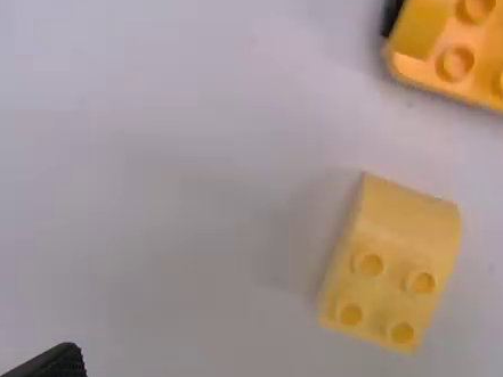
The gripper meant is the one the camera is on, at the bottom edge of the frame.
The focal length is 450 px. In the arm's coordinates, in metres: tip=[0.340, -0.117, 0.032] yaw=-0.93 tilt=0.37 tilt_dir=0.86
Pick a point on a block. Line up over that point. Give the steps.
Block: at (388, 265)
Where the gripper would land: (315, 282)
Gap right in the image ≈ 0.023 m
Gap up in the image ≈ 0.011 m
Image right, in the arm's axes = (cos(yaw), sin(yaw)) = (cos(-0.93), sin(-0.93)) = (0.598, -0.802)
Image up, in the arm's axes = (-sin(yaw), cos(yaw)) = (0.802, 0.598)
Move = gap right * image right + gap up * image up = 0.023 * (0.598, -0.802) + 0.011 * (0.802, 0.598) = (0.023, -0.012) m
Goal = tip + move = (0.340, -0.117) + (0.023, -0.012) = (0.363, -0.129) m
Length of the move = sqrt(0.023^2 + (-0.012)^2) = 0.026 m
Lined up before moving (within 0.02 m)? 0.026 >= 0.02, so no
